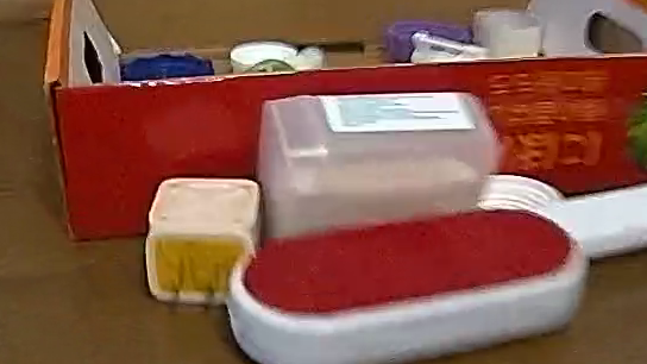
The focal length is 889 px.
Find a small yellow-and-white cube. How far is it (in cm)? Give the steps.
Position in the image: (200, 241)
Edge pixels: (199, 305), (204, 179)
Size in the image = sqrt((204 - 199)**2 + (305 - 179)**2) = 126 px
True size ~ 4.9 cm
Distance from the camera = focal length * true size / size in the image = 889 * 4.9 / 126 = 34.6 cm
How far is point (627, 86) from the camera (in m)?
0.37
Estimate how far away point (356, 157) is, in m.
0.31
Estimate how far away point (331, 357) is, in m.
0.28
